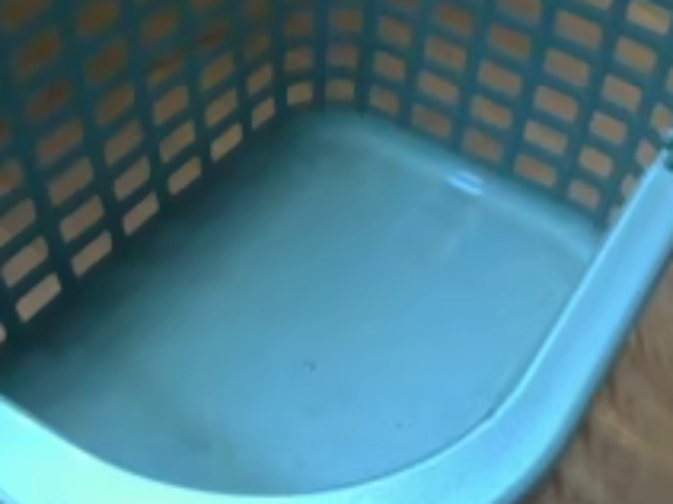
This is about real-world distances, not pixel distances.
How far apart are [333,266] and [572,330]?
361 mm

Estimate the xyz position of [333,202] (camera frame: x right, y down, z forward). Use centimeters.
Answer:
(0.1, -2.7, 60.5)

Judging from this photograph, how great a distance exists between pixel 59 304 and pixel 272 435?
12.1 cm

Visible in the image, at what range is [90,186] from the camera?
0.52 meters

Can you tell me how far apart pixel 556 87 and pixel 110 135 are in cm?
23.3

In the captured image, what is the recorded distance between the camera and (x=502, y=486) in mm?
187

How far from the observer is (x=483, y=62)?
586 mm

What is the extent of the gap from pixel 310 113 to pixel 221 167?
0.240 ft

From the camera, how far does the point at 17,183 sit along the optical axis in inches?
18.76

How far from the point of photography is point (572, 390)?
0.20 m

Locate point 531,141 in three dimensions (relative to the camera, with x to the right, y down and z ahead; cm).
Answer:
(11.3, -6.3, 59.5)

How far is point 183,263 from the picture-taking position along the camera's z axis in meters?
0.56

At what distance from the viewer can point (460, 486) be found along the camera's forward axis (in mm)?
186

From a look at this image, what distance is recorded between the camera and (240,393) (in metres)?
0.51

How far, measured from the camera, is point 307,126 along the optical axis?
0.64 m

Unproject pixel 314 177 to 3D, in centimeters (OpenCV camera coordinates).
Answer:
(-1.0, -4.2, 61.9)
